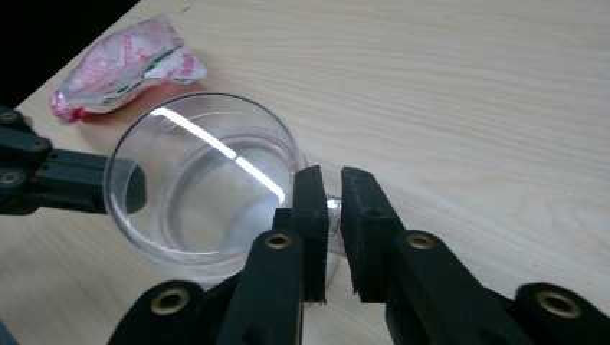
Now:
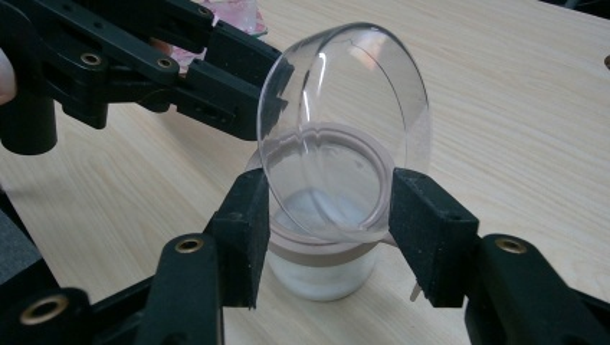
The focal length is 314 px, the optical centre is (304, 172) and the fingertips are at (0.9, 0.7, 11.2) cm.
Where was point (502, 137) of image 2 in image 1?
[453, 87]
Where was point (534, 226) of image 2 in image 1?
[500, 174]
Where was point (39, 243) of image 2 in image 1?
[7, 322]
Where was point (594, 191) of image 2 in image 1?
[558, 120]
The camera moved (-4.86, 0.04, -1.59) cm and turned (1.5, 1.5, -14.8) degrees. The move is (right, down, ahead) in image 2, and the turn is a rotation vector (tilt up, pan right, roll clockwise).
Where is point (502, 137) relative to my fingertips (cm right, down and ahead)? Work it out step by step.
In image 1: (453, 87)
Lens distortion: small
Corrected for the turn = (453, 87) rotated by (-1.5, -1.5, 14.8) degrees = (458, 136)
Disparity in x = 458 - 502 = -44 px
Pixels from centre = 458 - 304 = 154 px
Depth = (focal length * move right - pixels from centre * move ahead) / disparity = (314 * (-4.86) - 154 * (-1.59)) / (-44) = (-1526.04 - (-244.86)) / (-44) = -1281.18 / (-44) = 29.1 cm
Right of the camera ~ 18.6 cm
Down from the camera ~ -3.3 cm
Offset = (right, down, depth) - fingertips = (18.6, -3.3, 29.1) - (0.9, 0.7, 11.2) = (17.7, -4.0, 17.9) cm
Between the fingers? no
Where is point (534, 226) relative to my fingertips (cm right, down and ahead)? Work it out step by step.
In image 1: (500, 174)
Lens distortion: small
Corrected for the turn = (500, 174) rotated by (-1.5, -1.5, 14.8) degrees = (481, 230)
Disparity in x = 481 - 534 = -53 px
Pixels from centre = 481 - 304 = 177 px
Depth = (focal length * move right - pixels from centre * move ahead) / disparity = (314 * (-4.86) - 177 * (-1.59)) / (-53) = (-1526.04 - (-281.43)) / (-53) = -1244.61 / (-53) = 23.5 cm
Right of the camera ~ 17.4 cm
Down from the camera ~ 4.1 cm
Offset = (right, down, depth) - fingertips = (17.4, 4.1, 23.5) - (0.9, 0.7, 11.2) = (16.5, 3.4, 12.3) cm
Between the fingers? no
